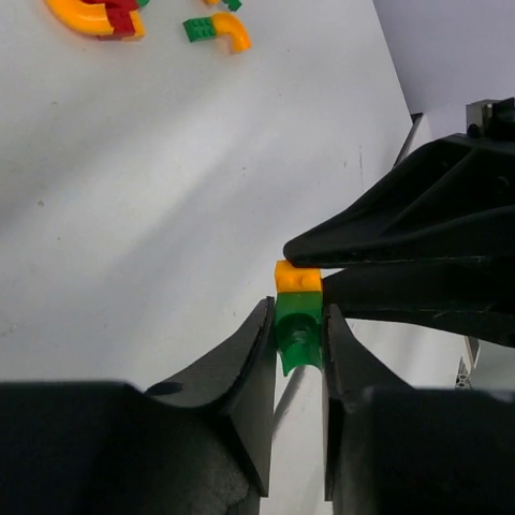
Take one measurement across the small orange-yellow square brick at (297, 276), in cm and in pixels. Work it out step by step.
Actual span: about 1.6 cm
Edge pixels: (275, 276), (320, 276)
Span in the image = 320 - 275 = 45 px
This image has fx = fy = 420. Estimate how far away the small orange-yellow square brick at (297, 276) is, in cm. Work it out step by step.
Depth = focal length * actual span / span in the image = 420 * 1.6 / 45 = 14.9 cm
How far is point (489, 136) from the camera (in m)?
0.16
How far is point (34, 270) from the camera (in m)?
0.24
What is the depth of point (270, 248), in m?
0.42
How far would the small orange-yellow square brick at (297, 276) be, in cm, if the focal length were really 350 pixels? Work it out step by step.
Depth = focal length * actual span / span in the image = 350 * 1.6 / 45 = 12.4 cm
